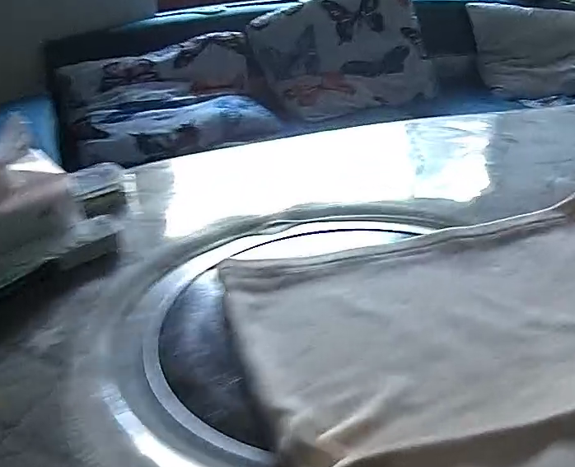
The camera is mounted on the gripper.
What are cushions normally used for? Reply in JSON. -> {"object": "cushion", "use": "making a seat more comfortable"}
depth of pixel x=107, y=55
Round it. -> 1.95 meters.
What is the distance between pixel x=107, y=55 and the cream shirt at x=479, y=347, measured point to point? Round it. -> 1.92 meters.
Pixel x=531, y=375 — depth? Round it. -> 0.28 meters.
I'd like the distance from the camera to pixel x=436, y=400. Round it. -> 0.27 meters.
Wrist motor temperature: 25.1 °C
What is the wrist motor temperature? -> 25.1 °C
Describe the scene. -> A piece of beige fabric lies on a glossy, marble-like table with a dark circle in it. Behind the table is a blue sofa with cushions, some printed with butterflies. Bright light reflects off the tabletop, and a few blurry items sit at the left.
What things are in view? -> A beige cloth, a shiny table with a round inset, a blue sofa with cushions, and some items at the left edge.
